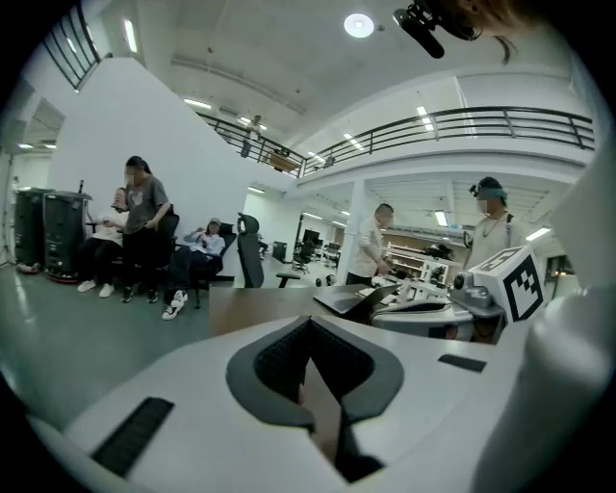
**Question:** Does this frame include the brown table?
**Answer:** Yep

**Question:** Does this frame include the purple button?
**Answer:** Nope

